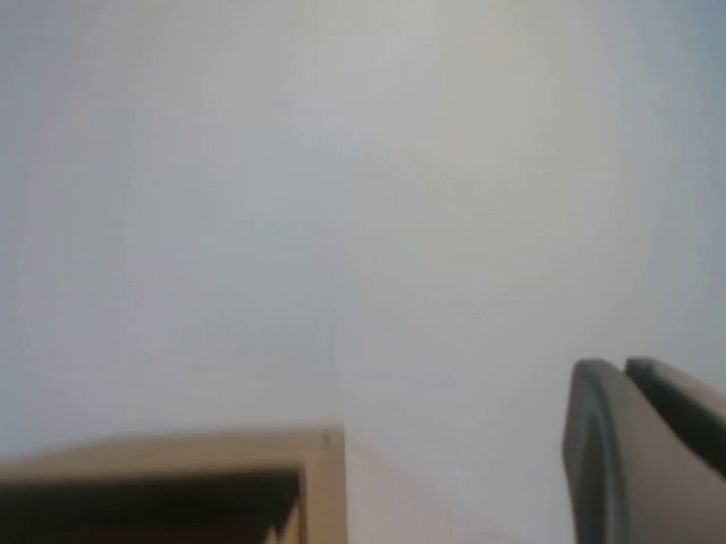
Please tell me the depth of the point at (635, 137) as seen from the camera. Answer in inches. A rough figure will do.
~28 inches.

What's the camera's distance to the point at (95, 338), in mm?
~789 millimeters.

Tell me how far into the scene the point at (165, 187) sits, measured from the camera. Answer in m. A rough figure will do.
~0.78 meters.

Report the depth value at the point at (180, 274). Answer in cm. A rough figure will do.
~78 centimeters.

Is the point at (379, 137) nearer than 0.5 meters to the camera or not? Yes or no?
No.

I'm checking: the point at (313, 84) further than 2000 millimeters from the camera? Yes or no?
No.

